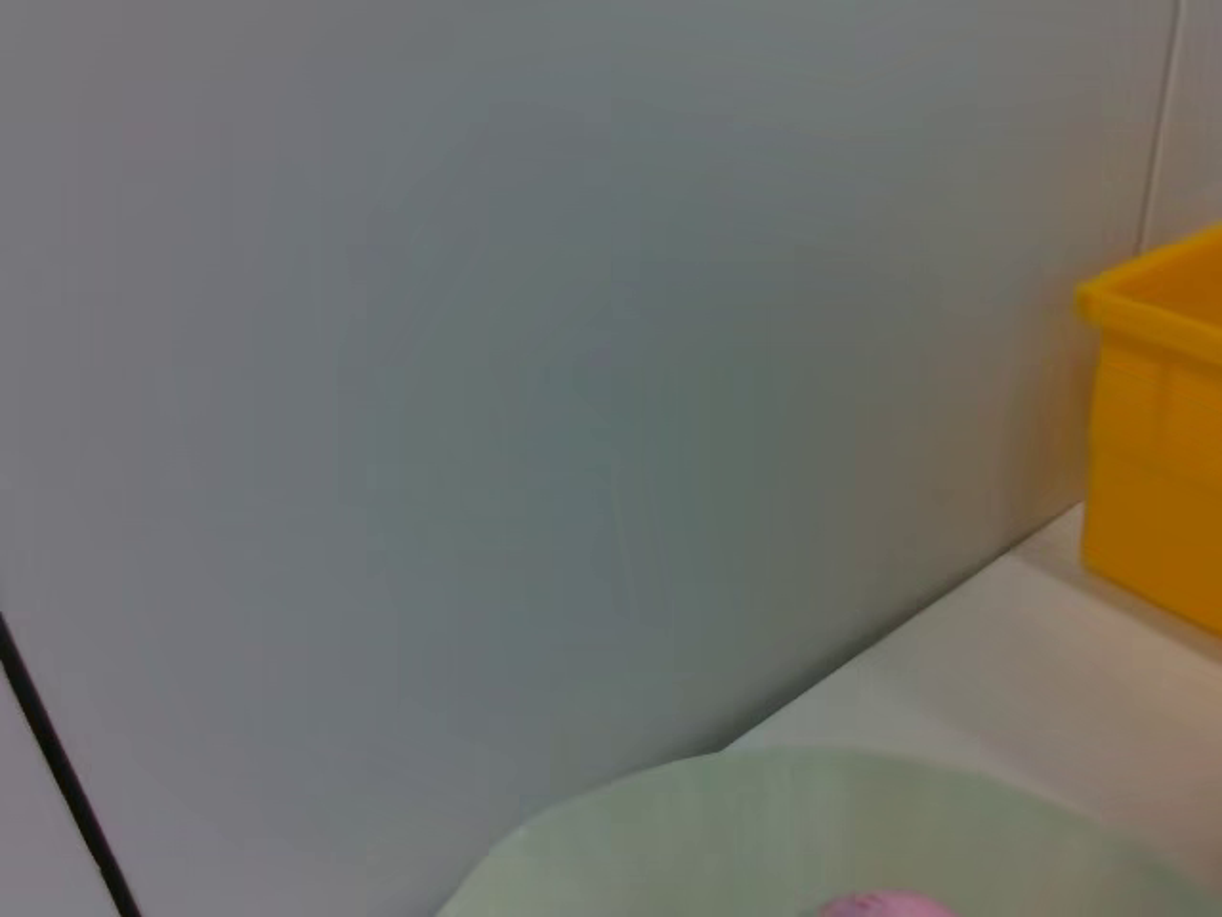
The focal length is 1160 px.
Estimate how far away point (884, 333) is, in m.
0.37
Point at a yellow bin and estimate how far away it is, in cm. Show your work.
Position in the image: (1152, 539)
Edge pixels: (1150, 253), (1150, 598)
Size in the image = 598 - 253 = 345 px
True size ~ 12.5 cm
Depth = focal length * true size / size in the image = 1160 * 12.5 / 345 = 42.0 cm
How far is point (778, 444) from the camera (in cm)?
35.6
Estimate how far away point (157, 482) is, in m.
0.24
